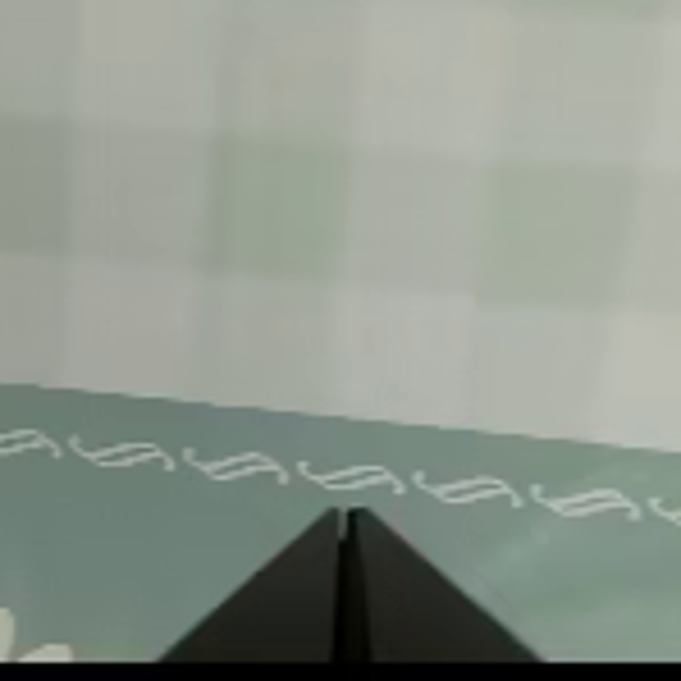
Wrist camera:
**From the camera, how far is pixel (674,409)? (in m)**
0.317 metres

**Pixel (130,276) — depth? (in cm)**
32.1 centimetres

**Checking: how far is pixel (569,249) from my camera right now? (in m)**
0.308 metres

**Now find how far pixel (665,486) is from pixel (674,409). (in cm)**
2.5 centimetres

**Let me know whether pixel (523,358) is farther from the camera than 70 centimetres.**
no

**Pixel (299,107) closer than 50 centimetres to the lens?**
yes

